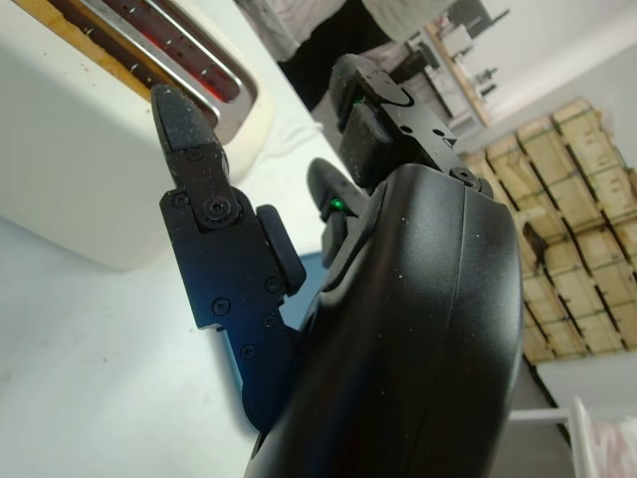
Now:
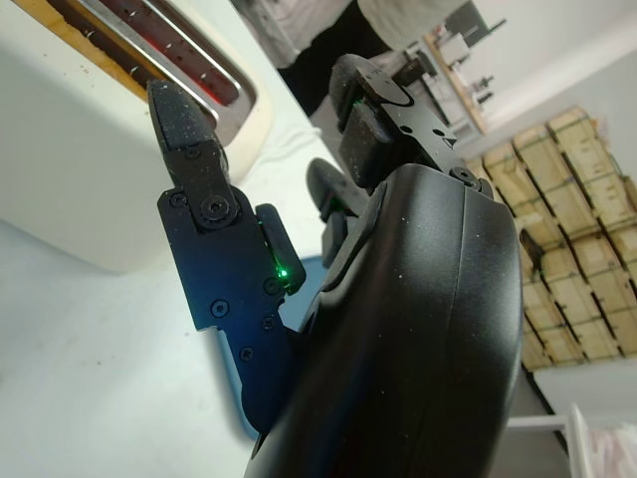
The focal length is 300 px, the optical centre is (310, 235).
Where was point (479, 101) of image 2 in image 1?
[482, 93]
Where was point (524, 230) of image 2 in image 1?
[527, 224]
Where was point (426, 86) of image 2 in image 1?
[428, 78]
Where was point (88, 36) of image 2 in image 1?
[87, 33]
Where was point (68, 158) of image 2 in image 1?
[70, 157]
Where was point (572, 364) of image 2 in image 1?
[576, 358]
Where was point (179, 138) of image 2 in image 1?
[182, 141]
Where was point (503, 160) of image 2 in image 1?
[506, 153]
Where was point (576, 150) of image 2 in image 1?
[580, 143]
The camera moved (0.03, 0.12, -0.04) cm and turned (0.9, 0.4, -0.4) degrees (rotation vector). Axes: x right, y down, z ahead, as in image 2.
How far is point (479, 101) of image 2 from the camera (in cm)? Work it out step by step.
In image 1: (482, 93)
Lens distortion: small
Without the rotation = (482, 93) rotated by (-0.9, -0.4, 0.4) degrees = (479, 100)
Parallax in y = 100 - 101 = -1 px, too small to triangulate
Depth by eye ≈ 293.6 cm
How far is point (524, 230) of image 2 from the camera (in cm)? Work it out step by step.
In image 1: (527, 224)
Lens distortion: small
Without the rotation = (527, 224) rotated by (-0.9, -0.4, 0.4) degrees = (524, 230)
Parallax in x = 524 - 524 = 0 px, too small to triangulate
Depth by eye ≈ 271.6 cm
